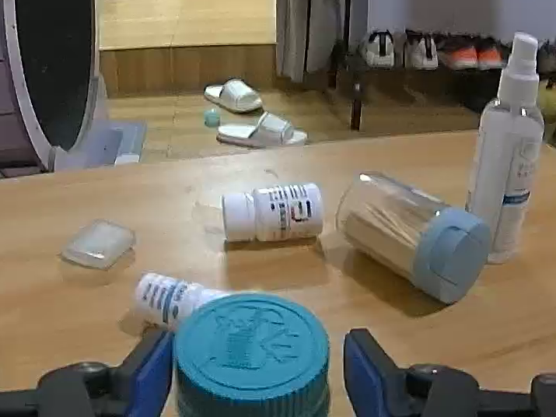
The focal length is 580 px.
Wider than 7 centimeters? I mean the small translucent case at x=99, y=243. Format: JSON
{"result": false}

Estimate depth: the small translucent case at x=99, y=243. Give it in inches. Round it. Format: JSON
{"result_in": 13}

